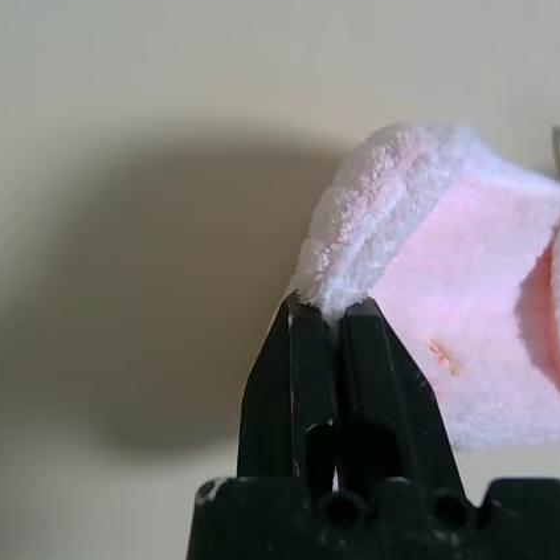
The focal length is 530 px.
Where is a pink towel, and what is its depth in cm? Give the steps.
Position in the image: (547, 301)
Endpoints: (503, 159), (503, 445)
Apparent size = 445 - 159 = 286 px
True size: about 11.0 cm
Depth = focal length * true size / apparent size = 530 * 11.0 / 286 = 20.4 cm
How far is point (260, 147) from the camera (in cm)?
18.6
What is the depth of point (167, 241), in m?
0.163
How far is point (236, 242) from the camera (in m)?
0.174
